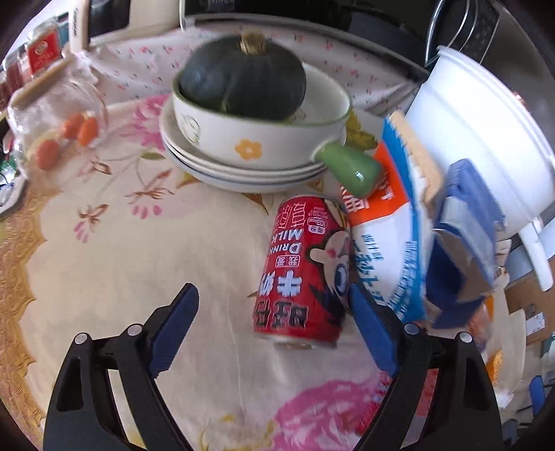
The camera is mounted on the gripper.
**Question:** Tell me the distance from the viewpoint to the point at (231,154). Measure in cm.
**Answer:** roughly 13.2 centimetres

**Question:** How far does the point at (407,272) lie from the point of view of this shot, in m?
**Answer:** roughly 0.097 metres

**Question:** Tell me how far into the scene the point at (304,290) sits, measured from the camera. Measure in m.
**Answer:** roughly 0.098 metres

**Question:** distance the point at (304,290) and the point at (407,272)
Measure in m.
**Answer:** roughly 0.058 metres

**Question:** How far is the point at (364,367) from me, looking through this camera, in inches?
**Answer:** roughly 4.9 inches

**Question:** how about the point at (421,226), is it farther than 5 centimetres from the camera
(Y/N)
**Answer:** Y

